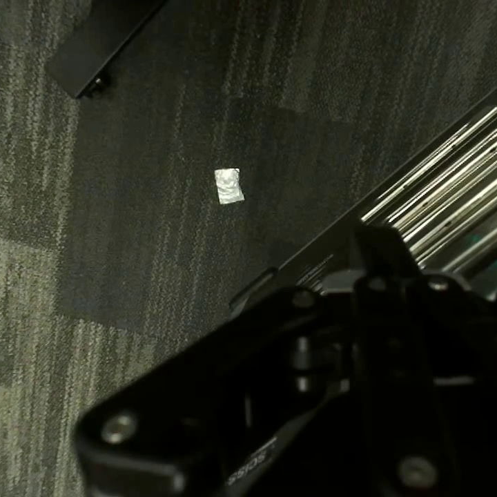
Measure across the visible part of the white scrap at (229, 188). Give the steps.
Actual size ~ 7.3 cm
Edge pixels: (225, 168), (232, 203)
Size in pixels = sqrt((232 - 225)**2 + (203 - 168)**2) = 36 px
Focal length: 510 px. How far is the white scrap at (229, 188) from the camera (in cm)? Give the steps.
Depth = focal length * actual size / size in pixels = 510 * 7.3 / 36 = 103.4 cm
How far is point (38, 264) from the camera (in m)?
1.123
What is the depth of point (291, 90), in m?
1.016
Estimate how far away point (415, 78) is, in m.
0.997
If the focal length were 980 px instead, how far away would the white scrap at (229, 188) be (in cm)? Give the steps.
Depth = focal length * actual size / size in pixels = 980 * 7.3 / 36 = 198.7 cm
